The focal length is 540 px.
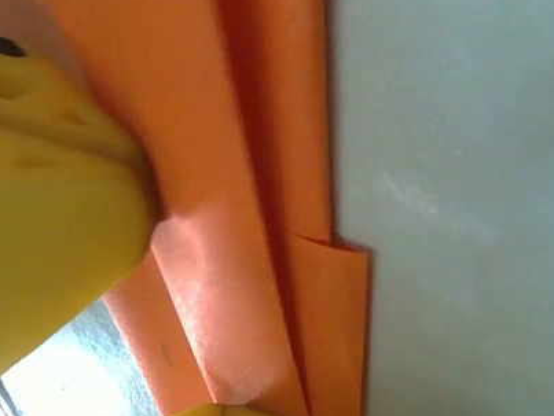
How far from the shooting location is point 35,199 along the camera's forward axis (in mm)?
64

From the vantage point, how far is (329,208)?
0.065 m

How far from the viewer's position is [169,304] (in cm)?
9.1

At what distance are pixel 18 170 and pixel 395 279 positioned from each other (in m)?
0.047

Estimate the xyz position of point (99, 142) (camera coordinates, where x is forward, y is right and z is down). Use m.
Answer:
(0.076, -0.026, -0.010)

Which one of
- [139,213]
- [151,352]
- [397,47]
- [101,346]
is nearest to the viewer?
[397,47]

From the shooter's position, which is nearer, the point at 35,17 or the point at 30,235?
the point at 30,235

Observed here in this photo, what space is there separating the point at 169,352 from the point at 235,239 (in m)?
0.037

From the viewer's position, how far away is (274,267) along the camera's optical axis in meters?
0.070

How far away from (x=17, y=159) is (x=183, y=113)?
0.022 m

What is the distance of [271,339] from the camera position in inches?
2.93

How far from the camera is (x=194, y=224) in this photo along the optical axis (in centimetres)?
7.6

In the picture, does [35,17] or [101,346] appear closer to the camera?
[35,17]

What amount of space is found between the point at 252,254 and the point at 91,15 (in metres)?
0.041

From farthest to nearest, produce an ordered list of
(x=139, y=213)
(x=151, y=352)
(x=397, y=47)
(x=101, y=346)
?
(x=101, y=346) → (x=151, y=352) → (x=139, y=213) → (x=397, y=47)

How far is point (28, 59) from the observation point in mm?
90

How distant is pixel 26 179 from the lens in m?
0.064

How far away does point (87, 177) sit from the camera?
0.226 feet

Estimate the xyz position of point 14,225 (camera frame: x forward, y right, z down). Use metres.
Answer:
(0.064, -0.032, 0.002)

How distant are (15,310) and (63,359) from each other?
0.105 meters

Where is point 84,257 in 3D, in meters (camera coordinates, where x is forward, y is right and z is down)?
(0.072, -0.027, 0.007)

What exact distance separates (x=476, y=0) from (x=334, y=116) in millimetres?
18

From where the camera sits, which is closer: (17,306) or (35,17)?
(17,306)
